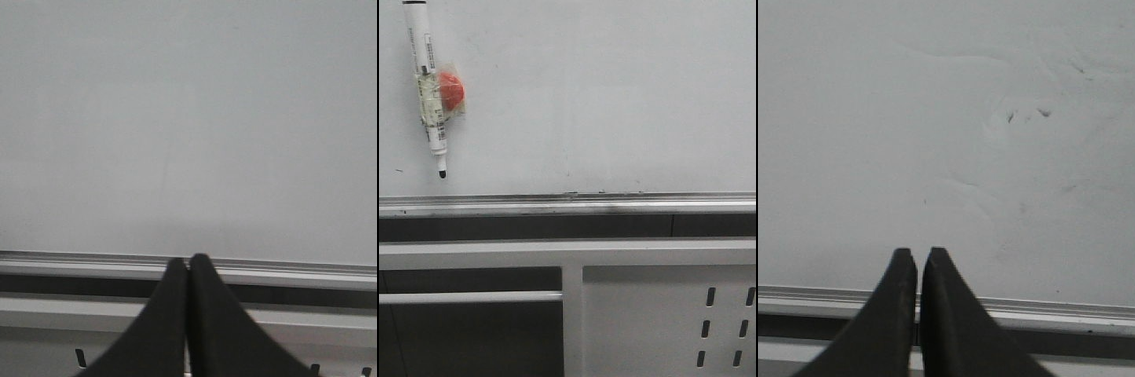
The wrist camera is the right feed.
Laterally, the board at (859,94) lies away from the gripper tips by 3.0 cm left.
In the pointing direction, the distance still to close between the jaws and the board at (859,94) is 13.0 cm.
